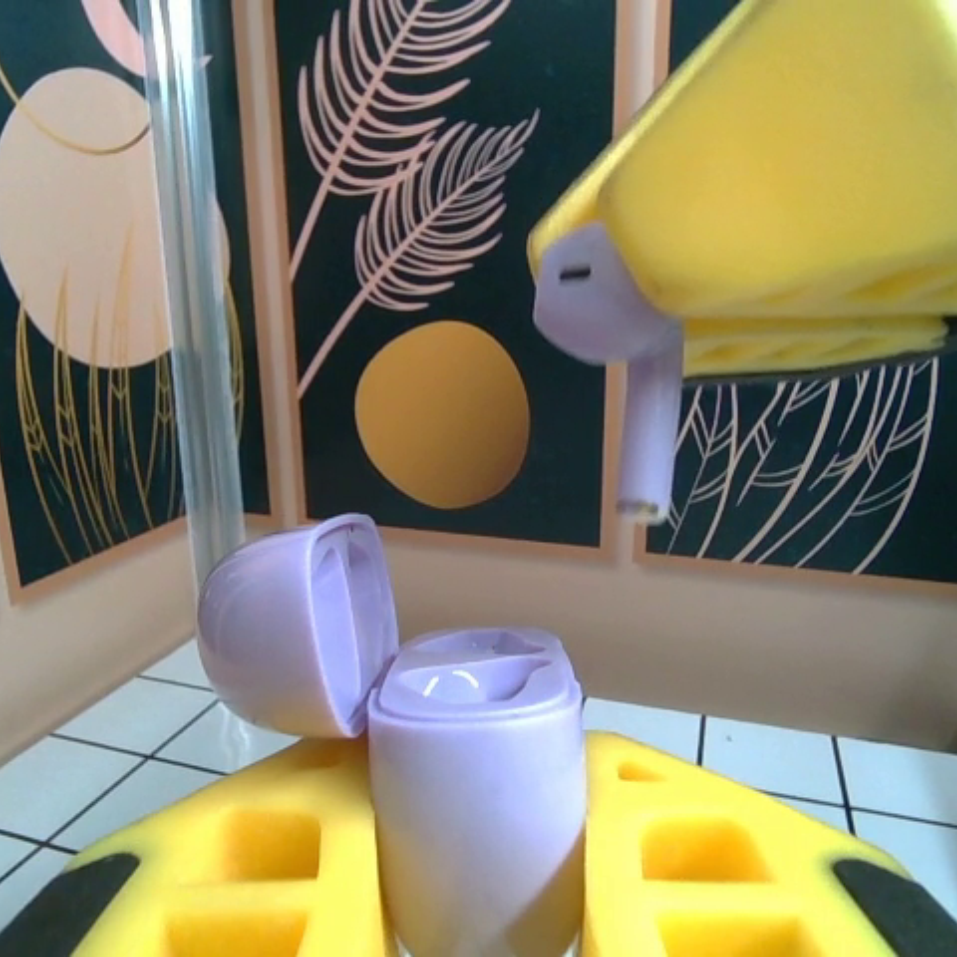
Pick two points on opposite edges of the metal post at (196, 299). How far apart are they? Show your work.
Actual size ≈ 5.4 cm
Edge pixels: (168, 302), (223, 297)
Apparent size = √((223 - 168)² + (302 - 297)²) = 55 px
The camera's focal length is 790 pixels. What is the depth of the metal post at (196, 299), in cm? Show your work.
Depth = focal length × actual size / apparent size = 790 × 5.4 / 55 = 77.6 cm
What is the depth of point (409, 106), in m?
0.687
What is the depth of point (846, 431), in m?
0.639
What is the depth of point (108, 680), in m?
0.733
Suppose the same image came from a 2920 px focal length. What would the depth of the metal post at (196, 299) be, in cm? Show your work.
Depth = focal length × actual size / apparent size = 2920 × 5.4 / 55 = 286.7 cm
